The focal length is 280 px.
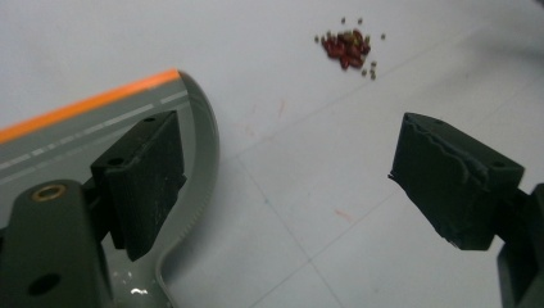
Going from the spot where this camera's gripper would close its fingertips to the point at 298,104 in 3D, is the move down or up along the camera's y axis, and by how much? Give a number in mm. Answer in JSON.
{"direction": "up", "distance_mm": 39}

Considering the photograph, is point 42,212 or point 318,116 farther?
point 318,116

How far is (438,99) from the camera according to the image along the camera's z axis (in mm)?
269

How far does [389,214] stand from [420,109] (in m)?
0.113

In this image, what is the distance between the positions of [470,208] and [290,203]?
0.138 m

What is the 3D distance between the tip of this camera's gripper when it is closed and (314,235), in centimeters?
10.9

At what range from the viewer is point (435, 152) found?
82 mm

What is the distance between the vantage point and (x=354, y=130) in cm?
24.0

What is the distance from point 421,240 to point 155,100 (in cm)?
23.2

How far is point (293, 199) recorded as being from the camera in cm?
20.5

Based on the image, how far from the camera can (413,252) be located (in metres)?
0.197

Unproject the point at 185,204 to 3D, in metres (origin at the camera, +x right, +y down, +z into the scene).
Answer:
(-0.058, 0.034, 0.187)

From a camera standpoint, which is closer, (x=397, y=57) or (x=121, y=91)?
(x=121, y=91)

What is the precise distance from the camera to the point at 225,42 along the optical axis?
0.268 m

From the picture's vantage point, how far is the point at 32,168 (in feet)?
0.625

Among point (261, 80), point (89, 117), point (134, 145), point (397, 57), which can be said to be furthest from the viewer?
point (397, 57)

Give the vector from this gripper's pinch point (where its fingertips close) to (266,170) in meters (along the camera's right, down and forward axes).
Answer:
(-0.009, 0.017, 0.105)

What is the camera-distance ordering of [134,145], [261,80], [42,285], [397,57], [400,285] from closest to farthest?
[42,285] < [134,145] < [400,285] < [261,80] < [397,57]

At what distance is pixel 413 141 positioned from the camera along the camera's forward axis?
0.300ft

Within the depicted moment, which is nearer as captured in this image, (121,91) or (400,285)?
(400,285)

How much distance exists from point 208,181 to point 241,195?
2.6 cm

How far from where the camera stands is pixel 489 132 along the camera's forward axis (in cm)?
25.7

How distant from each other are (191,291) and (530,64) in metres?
0.412

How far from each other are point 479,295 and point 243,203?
0.570ft

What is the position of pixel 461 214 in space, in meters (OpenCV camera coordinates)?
(0.051, 0.016, 0.075)

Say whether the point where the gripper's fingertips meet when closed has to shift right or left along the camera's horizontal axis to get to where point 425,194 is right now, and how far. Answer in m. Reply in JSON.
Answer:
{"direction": "right", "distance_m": 0.044}

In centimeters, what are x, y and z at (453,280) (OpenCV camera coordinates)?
(12.6, 8.7, 19.1)
